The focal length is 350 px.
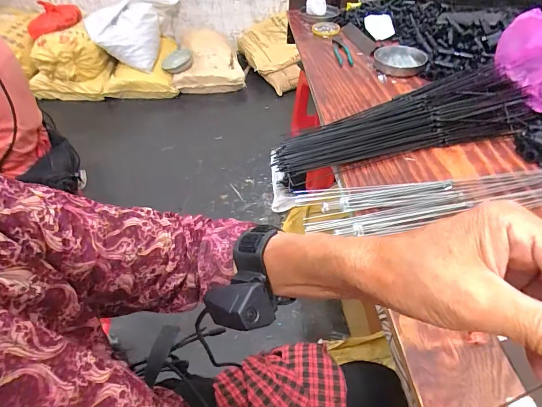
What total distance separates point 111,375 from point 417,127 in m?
0.653

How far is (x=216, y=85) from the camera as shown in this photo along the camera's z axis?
2.251m

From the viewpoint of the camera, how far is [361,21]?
3.580 feet

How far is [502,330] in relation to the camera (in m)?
0.167

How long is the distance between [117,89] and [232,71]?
70.3cm

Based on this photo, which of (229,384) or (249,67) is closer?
(229,384)

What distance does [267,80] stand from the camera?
2341 mm

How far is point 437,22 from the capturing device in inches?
39.44

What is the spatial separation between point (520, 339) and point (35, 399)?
23.9 cm

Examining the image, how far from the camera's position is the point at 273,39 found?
8.100ft

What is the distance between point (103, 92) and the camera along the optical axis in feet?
6.973

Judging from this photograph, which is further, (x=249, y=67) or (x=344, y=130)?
(x=249, y=67)

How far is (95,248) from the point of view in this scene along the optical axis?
9.87 inches

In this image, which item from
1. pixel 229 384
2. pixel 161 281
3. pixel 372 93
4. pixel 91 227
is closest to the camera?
pixel 91 227

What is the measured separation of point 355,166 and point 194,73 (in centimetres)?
183.0

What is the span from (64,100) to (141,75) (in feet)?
1.639

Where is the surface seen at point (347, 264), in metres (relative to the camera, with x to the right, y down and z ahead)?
(0.049, 0.038, 0.223)

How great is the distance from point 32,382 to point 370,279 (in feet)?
0.617

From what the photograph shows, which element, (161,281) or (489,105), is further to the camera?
(489,105)

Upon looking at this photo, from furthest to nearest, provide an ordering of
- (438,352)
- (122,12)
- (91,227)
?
1. (122,12)
2. (438,352)
3. (91,227)

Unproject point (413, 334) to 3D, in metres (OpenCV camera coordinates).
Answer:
(0.172, 0.157, 0.427)

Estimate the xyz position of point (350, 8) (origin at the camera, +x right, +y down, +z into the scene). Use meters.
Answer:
(0.273, -0.667, 1.214)

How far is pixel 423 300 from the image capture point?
0.605 ft
